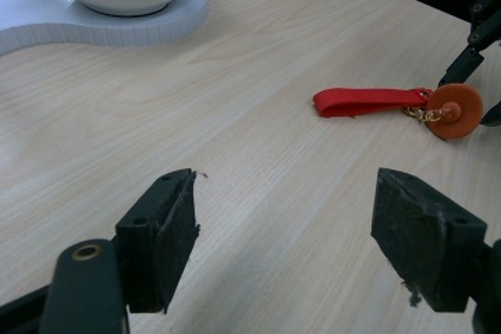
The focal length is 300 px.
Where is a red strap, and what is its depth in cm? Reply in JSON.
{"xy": [351, 102], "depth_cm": 22.5}
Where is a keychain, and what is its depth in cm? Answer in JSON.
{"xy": [447, 107], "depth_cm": 22.2}
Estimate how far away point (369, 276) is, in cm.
15.5
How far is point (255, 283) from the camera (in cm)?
14.3
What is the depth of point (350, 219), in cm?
17.5
